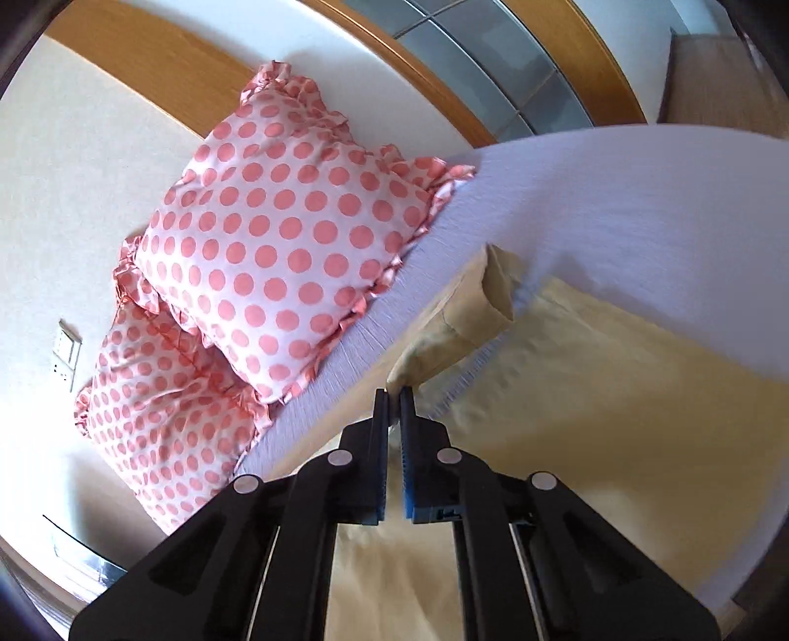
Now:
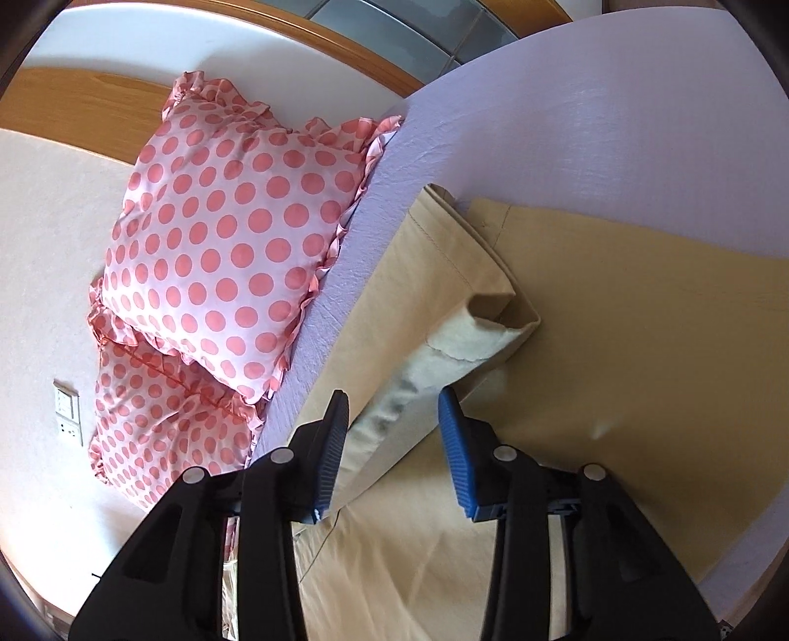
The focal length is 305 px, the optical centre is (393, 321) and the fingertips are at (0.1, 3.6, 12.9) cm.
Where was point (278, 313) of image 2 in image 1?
[319, 325]
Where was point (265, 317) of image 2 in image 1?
[306, 326]
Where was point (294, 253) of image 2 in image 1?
[350, 272]
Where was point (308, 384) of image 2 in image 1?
[336, 397]
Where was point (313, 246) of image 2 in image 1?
[369, 271]
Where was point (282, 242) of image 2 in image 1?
[342, 259]
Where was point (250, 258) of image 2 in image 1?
[306, 265]
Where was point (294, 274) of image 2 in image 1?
[344, 292]
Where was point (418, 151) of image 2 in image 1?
[490, 209]
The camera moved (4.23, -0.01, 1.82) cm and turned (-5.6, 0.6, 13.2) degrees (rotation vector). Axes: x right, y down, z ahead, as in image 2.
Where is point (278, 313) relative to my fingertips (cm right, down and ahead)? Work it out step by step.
In image 1: (319, 325)
Lens distortion: too large to triangulate
Estimated depth ≈ 34.7 cm
Right of the camera ≈ -13.8 cm
Down from the camera ≈ -0.9 cm
From the fingertips = (right, down, depth) − fingertips = (-13.8, -0.9, 34.7) − (0.1, 3.6, 12.9) = (-13.9, -4.5, 21.8) cm
Between the fingers? no
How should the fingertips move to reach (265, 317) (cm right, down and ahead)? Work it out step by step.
In image 1: (306, 326)
Lens distortion: too large to triangulate
Estimated depth ≈ 34.1 cm
Right of the camera ≈ -15.3 cm
Down from the camera ≈ -0.4 cm
From the fingertips = (right, down, depth) − fingertips = (-15.3, -0.4, 34.1) − (0.1, 3.6, 12.9) = (-15.4, -4.0, 21.2) cm
Between the fingers? no
